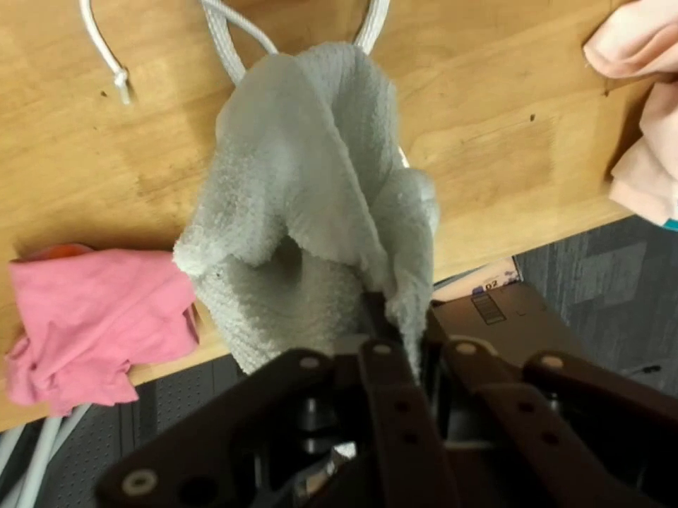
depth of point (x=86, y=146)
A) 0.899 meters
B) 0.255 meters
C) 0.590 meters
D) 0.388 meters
D) 0.388 meters
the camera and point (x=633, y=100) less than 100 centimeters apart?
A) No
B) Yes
B) Yes
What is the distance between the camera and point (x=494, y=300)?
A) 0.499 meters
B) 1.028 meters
B) 1.028 meters
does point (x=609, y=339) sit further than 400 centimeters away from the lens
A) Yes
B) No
B) No
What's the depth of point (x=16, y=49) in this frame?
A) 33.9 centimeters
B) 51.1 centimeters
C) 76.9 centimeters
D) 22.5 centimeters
A) 33.9 centimeters
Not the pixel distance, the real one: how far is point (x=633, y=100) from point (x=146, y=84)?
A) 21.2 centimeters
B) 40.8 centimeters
B) 40.8 centimeters
